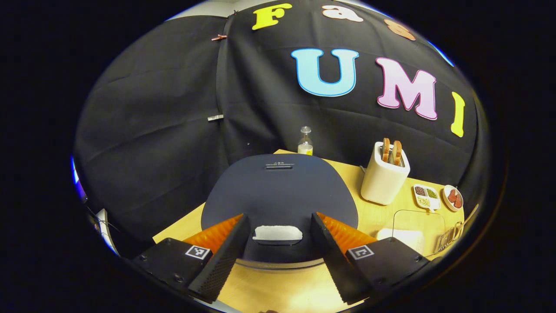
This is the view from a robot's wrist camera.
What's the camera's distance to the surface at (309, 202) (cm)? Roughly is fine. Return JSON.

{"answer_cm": 18}

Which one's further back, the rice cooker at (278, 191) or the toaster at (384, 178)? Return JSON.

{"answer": "toaster"}

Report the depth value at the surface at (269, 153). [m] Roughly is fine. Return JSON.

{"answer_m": 0.84}

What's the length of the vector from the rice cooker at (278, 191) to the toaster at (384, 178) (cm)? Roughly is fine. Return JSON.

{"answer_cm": 32}

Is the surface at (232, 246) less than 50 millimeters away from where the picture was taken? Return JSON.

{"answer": false}

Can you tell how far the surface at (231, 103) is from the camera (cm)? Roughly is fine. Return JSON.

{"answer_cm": 75}

